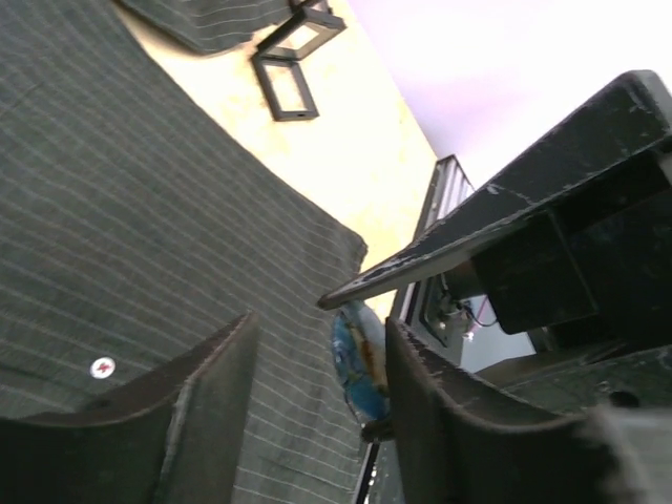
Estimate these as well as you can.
Operator: What's the distance from my viewpoint to the spot at (352,195)? Report lengths in cm.
Robot: It's about 48.9 centimetres away.
Operator: For this image, is the camera closer to the spot at (140,329) or not, when compared with the spot at (195,360)? Reply YES or NO.
Robot: NO
Operator: If I drew a straight line from the spot at (140,329) to the spot at (352,195), how long would it be? Report lengths in cm.
Robot: About 29.7 centimetres.
